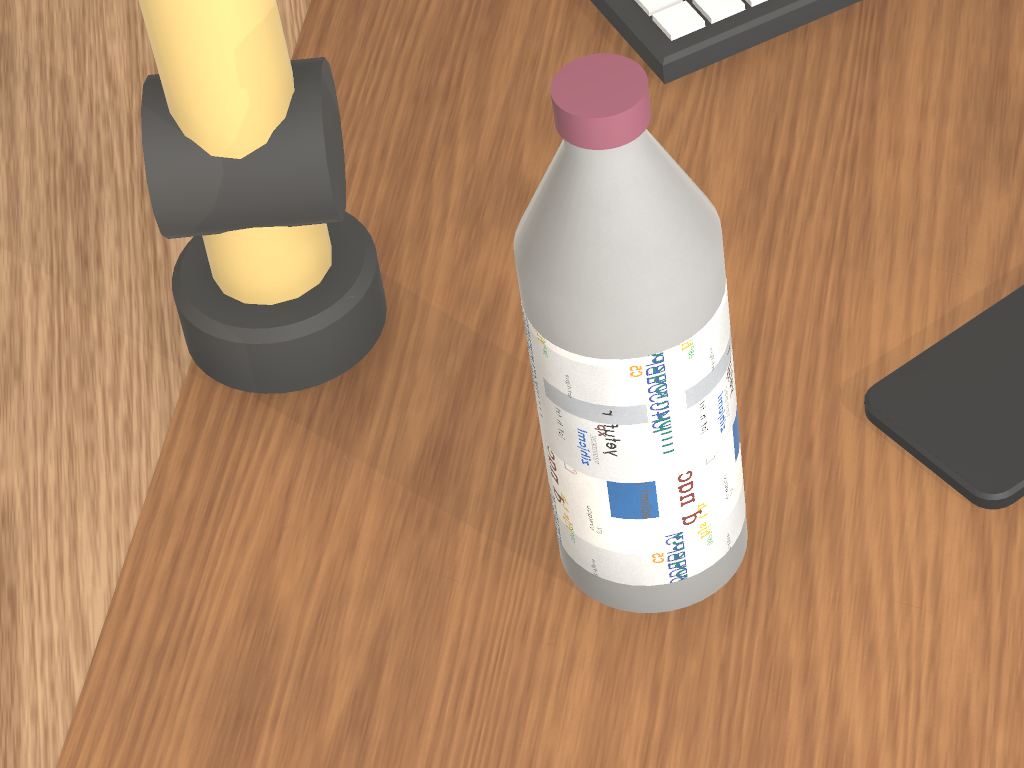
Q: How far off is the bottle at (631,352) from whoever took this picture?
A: About 96.3 cm.
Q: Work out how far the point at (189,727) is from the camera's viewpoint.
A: About 104.5 cm.
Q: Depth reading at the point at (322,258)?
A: About 113.7 cm.
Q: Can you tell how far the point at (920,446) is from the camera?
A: About 108.6 cm.
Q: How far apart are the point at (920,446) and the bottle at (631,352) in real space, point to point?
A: About 16.7 cm.
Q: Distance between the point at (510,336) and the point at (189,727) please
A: About 20.9 cm.
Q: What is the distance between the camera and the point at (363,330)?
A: About 114.6 cm.
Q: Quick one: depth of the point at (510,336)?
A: About 115.8 cm.
